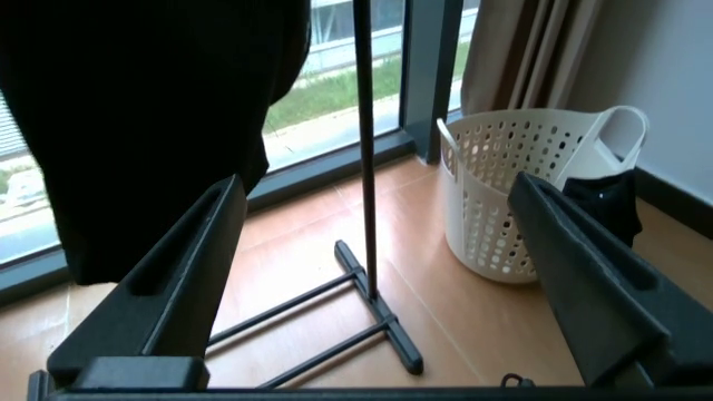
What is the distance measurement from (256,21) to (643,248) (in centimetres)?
121.1

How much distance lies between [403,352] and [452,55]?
0.86m

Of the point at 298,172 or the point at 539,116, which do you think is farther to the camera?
the point at 298,172

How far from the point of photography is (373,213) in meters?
0.72

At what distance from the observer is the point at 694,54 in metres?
0.93

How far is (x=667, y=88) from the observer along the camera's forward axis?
3.285 ft

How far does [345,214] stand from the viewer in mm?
1194

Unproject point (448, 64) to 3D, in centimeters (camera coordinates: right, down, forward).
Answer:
(30.4, -43.7, 111.7)

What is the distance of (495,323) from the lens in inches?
35.22

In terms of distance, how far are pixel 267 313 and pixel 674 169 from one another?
48.85 inches

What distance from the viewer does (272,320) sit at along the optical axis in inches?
36.47

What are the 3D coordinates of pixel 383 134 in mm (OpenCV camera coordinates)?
(128, -272, 1403)

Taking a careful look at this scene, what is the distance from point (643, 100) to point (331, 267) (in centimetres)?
105.7

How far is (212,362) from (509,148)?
0.98 meters

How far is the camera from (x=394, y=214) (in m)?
1.18

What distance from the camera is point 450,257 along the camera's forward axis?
41.18 inches

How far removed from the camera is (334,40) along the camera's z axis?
3.545 feet

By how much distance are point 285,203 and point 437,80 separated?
2.091 feet

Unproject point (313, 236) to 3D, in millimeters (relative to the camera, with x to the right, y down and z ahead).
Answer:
(-115, 100, 1130)
